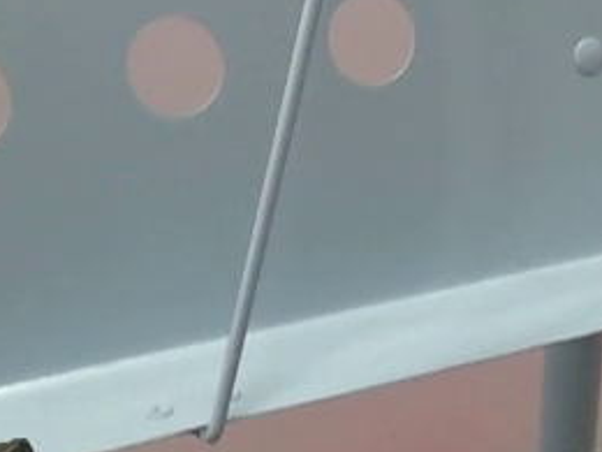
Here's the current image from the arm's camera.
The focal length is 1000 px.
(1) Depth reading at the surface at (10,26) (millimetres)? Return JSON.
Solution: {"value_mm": 201}
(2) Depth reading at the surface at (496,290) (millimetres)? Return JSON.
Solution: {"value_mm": 234}
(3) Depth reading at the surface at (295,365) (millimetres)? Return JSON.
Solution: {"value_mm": 212}
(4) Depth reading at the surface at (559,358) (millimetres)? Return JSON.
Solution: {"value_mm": 300}
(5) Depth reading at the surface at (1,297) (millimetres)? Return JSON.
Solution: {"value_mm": 207}
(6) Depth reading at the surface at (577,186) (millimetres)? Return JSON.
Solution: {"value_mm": 242}
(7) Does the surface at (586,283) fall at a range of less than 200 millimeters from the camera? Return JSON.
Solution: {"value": false}
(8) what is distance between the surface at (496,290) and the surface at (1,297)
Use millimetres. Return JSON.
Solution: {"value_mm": 111}
